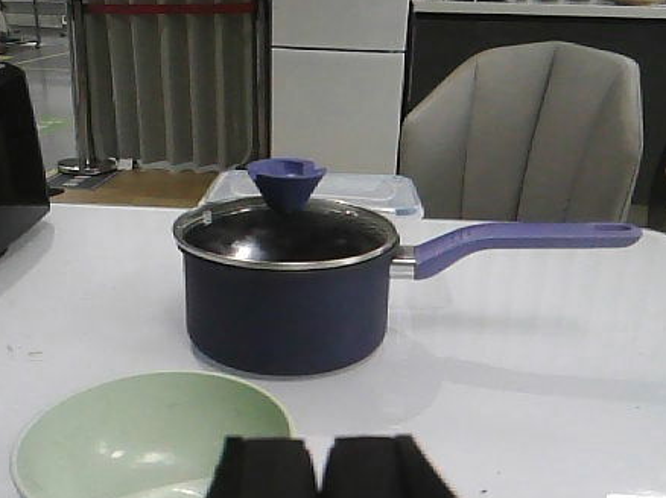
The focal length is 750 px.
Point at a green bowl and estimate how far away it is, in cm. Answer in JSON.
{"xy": [113, 468], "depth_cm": 44.1}
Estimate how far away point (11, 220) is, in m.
0.76
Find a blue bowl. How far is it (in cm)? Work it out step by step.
Location: (285, 179)
Edge pixels: (255, 161), (309, 195)
Size in pixels = √((309 - 255)² + (195 - 161)²) = 64 px
Actual size ≈ 5.1 cm
Depth = focal length · actual size / size in pixels = 750 · 5.1 / 64 = 59.8 cm
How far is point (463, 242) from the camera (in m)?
0.57
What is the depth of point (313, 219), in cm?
57.7
